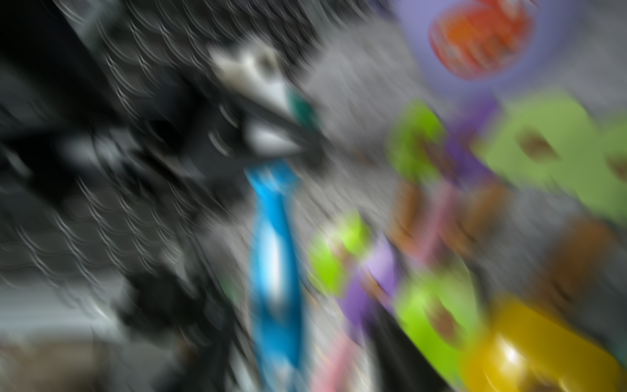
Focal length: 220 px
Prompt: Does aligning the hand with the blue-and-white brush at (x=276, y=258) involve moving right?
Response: nope

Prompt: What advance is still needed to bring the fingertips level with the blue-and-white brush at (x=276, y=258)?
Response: 1.6 cm

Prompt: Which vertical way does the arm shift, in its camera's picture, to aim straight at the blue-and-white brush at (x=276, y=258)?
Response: up

